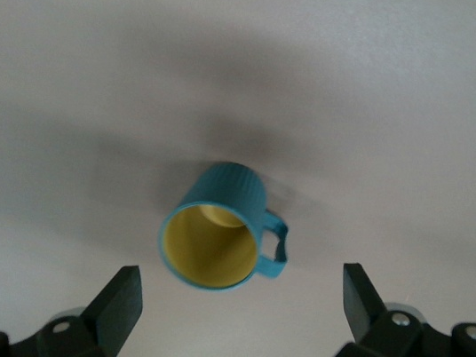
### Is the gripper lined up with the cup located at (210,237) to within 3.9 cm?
No

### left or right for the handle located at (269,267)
Right

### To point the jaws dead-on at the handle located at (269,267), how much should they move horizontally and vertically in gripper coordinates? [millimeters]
Right 16 mm; down 67 mm

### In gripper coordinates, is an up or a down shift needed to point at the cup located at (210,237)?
Down

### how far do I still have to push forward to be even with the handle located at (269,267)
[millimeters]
137 mm

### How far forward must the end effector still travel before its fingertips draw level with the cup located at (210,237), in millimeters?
177 mm

